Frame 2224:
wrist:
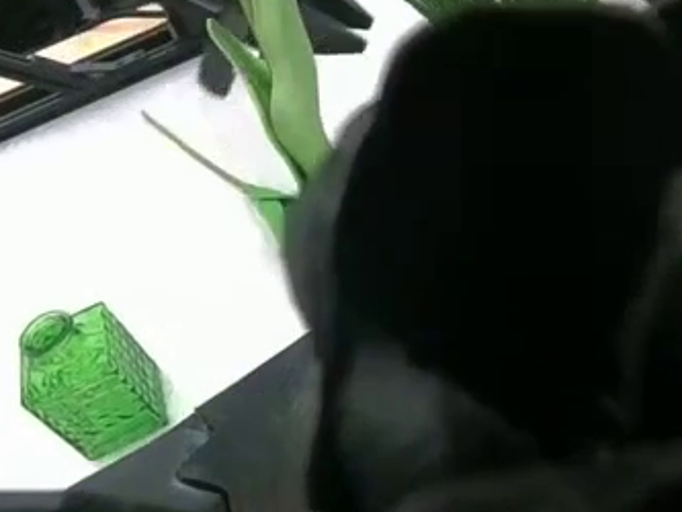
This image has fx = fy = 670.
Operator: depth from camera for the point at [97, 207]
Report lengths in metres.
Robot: 0.584
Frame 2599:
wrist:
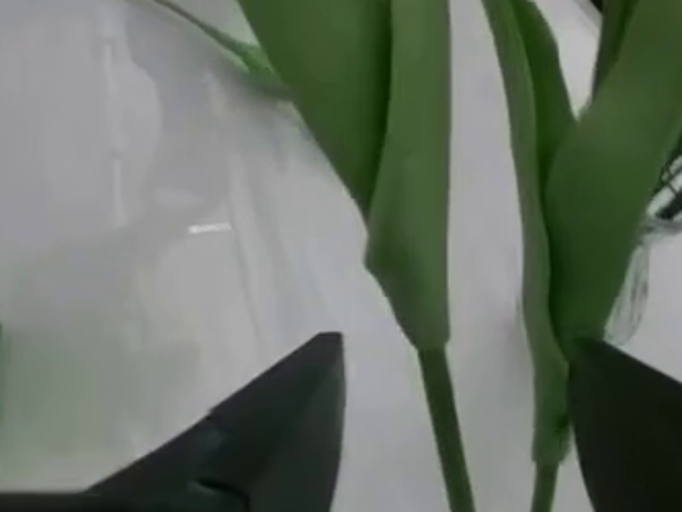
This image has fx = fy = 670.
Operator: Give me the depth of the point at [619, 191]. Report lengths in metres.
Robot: 0.110
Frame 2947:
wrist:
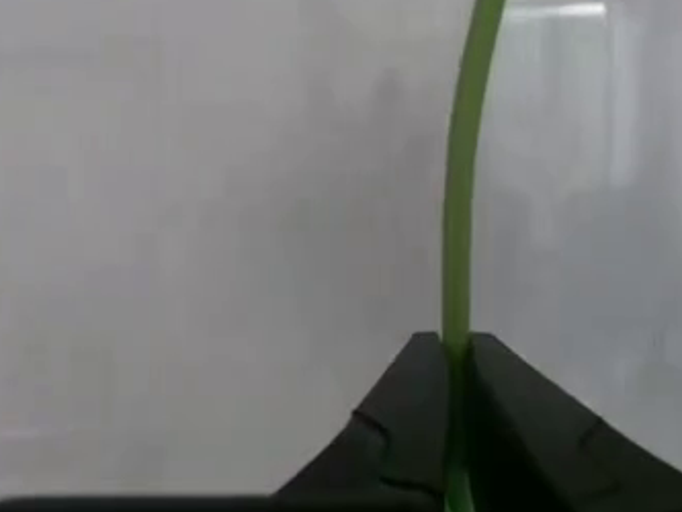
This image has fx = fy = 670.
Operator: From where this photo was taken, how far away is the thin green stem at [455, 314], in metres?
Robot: 0.150
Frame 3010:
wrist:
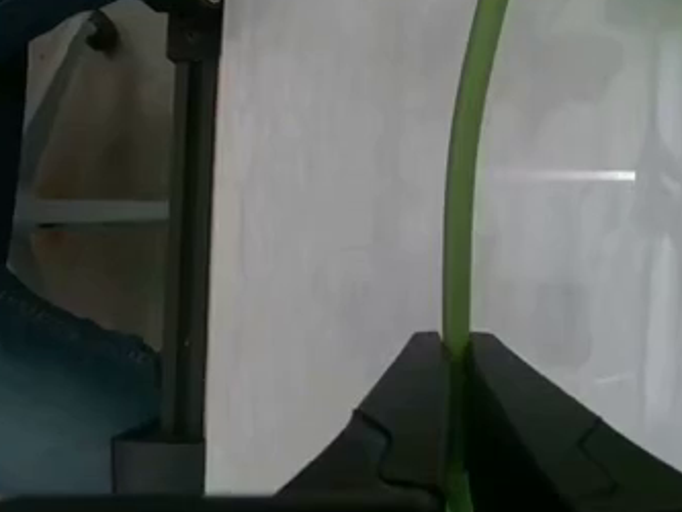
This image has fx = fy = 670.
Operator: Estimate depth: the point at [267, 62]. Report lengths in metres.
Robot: 0.279
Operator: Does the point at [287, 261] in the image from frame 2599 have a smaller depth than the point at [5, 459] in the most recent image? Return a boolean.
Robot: true
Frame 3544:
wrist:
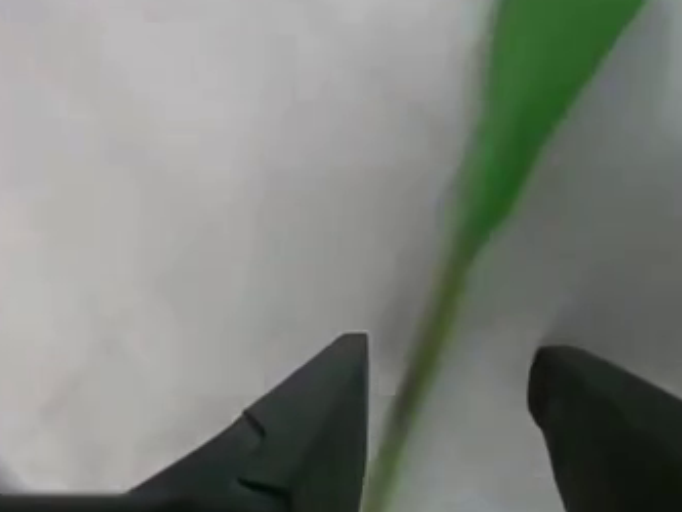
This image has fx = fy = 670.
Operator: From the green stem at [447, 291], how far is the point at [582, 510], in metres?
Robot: 0.039
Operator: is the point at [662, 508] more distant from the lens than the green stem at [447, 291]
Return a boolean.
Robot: false
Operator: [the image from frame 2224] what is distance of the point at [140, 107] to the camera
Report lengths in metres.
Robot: 0.676
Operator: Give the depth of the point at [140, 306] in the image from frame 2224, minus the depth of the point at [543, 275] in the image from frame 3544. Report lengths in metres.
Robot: 0.388
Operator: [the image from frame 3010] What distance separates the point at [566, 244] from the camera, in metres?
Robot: 0.257
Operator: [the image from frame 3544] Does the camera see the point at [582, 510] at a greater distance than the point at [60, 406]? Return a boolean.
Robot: false
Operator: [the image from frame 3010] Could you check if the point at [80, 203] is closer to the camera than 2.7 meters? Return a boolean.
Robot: true
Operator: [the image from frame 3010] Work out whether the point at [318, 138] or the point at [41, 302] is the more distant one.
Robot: point at [41, 302]
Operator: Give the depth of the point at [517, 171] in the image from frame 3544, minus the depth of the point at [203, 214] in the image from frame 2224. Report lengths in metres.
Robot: -0.439
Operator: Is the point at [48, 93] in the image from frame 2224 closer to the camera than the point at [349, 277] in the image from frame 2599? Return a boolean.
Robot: false
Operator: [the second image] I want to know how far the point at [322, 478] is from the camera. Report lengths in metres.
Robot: 0.087
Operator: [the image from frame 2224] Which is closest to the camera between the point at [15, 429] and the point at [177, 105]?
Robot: point at [15, 429]
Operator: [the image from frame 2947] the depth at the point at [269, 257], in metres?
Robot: 0.154
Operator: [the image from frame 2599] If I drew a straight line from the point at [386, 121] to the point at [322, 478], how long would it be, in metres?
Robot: 0.051
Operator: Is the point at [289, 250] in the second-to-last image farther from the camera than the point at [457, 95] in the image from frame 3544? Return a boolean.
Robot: true
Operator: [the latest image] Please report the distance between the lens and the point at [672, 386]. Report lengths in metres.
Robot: 0.101
